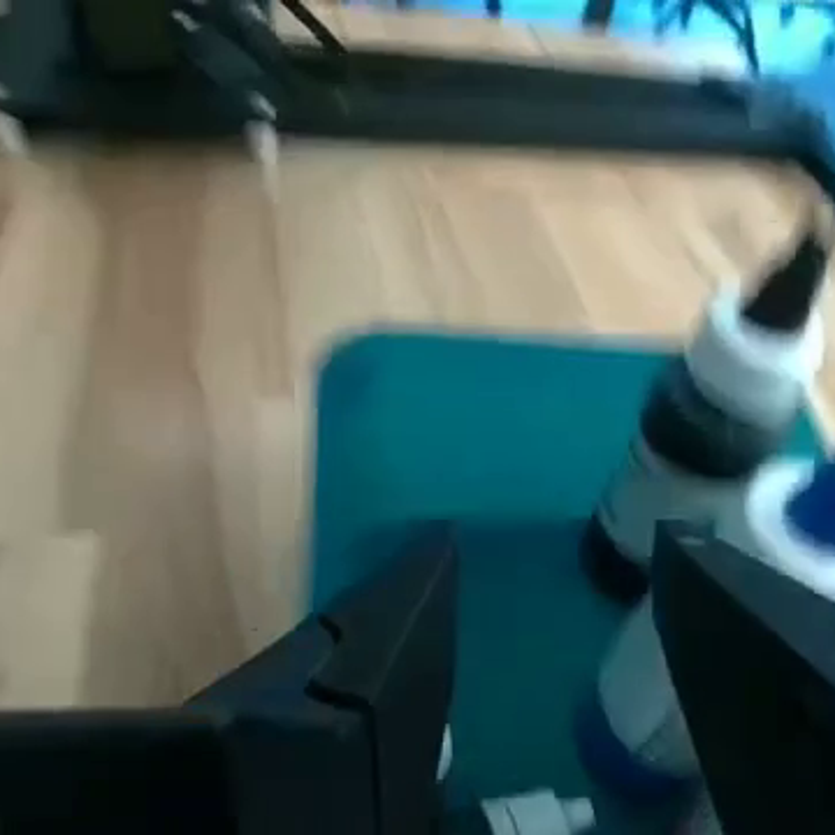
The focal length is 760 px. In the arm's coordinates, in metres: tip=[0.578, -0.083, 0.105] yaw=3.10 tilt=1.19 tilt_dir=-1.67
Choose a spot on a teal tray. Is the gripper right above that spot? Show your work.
Teal tray: pixel (472, 425)
Going straight down, the gripper lands at: (479, 805)
Error right in the image ≈ -0.009 m
Error up in the image ≈ 0.086 m
Image right, in the arm's axes = (cos(yaw), sin(yaw)) = (cos(3.10), sin(3.10)) = (-0.999, 0.042)
Image up, in the arm's axes = (-sin(yaw), cos(yaw)) = (-0.042, -0.999)
Move = error right × image right + error up × image up = -0.009 × (-0.999, 0.042) + 0.086 × (-0.042, -0.999) = (0.005, -0.086) m
New position = tip + move = (0.578, -0.083) + (0.005, -0.086) = (0.583, -0.169) m
Length of the move = √(0.005² + (-0.086)²) = 0.086 m
Lined up (within 0.02 m)? 0.086 ≥ 0.02, so no
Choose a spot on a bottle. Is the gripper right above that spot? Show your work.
Bottle: pixel (724, 402)
Going straight down, the gripper lands at: (479, 805)
Error right in the image ≈ 0.043 m
Error up in the image ≈ 0.058 m
Image right, in the arm's axes = (cos(yaw), sin(yaw)) = (cos(3.10), sin(3.10)) = (-0.999, 0.042)
Image up, in the arm's axes = (-sin(yaw), cos(yaw)) = (-0.042, -0.999)
Move = error right × image right + error up × image up = 0.043 × (-0.999, 0.042) + 0.058 × (-0.042, -0.999) = (-0.045, -0.056) m
New position = tip + move = (0.578, -0.083) + (-0.045, -0.056) = (0.533, -0.139) m
Length of the move = √((-0.045)² + (-0.056)²) = 0.072 m
Lined up (within 0.02 m)? 0.072 ≥ 0.02, so no
